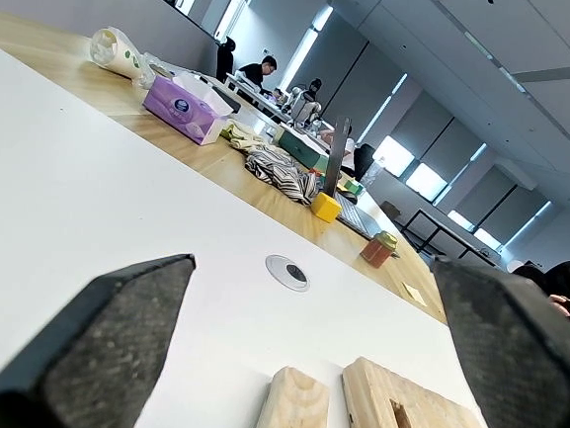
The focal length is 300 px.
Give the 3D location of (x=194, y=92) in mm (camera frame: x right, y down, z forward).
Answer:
(-176, -236, 618)

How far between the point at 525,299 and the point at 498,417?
0.087ft

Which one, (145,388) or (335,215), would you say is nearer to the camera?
(145,388)

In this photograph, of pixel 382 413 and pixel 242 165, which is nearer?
pixel 382 413

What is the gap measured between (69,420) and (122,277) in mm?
27

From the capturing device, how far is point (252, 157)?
66.5 cm

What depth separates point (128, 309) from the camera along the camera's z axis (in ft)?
0.21

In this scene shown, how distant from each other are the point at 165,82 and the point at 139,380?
615 millimetres

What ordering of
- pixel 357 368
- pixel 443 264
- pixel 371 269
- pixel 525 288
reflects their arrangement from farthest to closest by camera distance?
1. pixel 371 269
2. pixel 357 368
3. pixel 443 264
4. pixel 525 288

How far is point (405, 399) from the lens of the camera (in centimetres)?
20.6

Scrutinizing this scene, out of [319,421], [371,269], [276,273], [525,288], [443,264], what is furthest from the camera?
[371,269]

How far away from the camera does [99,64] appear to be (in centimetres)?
61.2

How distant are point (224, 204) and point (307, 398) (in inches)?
10.03

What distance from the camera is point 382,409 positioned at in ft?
0.62

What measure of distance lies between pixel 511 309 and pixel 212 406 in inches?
6.08

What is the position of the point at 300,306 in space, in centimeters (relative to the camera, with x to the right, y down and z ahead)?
(1.5, 9.0, 28.2)

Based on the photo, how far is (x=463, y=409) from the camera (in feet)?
0.77

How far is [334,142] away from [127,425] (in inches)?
32.14

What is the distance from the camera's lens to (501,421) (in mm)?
58

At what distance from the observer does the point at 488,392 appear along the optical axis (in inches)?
2.42

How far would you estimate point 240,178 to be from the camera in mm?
573

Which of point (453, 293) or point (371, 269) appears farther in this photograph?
point (371, 269)

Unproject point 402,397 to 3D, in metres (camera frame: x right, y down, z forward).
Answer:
(0.086, 0.135, 0.206)
